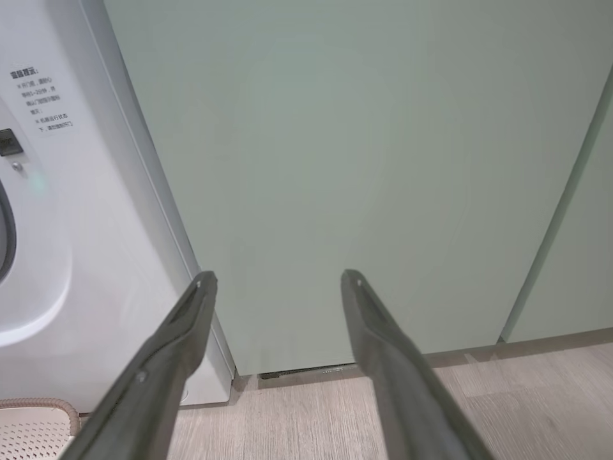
Q: Check if the point at column 476, row 23 is closer to camera than the point at column 499, row 258.
A: Yes.
Q: Which is the far one, the point at column 490, row 407 or the point at column 518, row 41?
A: The point at column 490, row 407.
Q: Please tell me the depth of the washer near column 91, row 191 as seen from the camera. Measure in inches.
A: 11.2 in.
